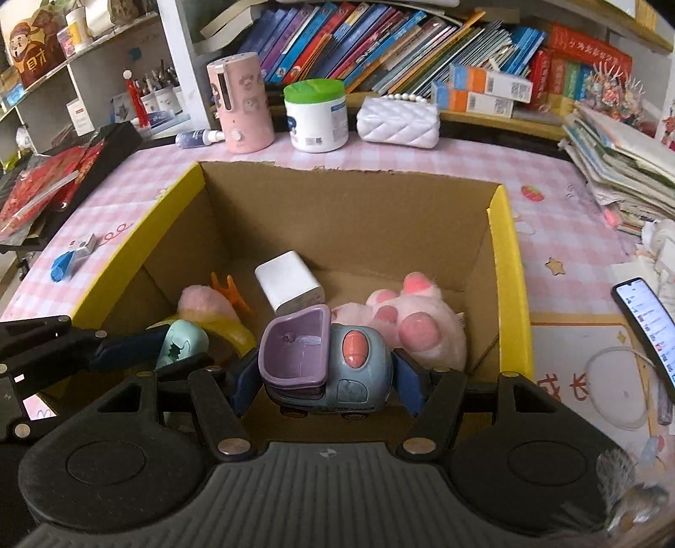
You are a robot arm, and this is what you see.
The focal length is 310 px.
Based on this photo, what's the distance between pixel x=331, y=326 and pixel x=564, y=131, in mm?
Around 604 mm, point to point.

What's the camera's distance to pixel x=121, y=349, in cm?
That's 13.6 cm.

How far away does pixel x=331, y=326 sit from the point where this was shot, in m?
It's about 0.121 m away.

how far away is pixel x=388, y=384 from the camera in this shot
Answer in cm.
About 11.1 cm from the camera.

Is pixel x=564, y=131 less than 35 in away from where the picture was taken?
yes

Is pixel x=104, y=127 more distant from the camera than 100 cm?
no

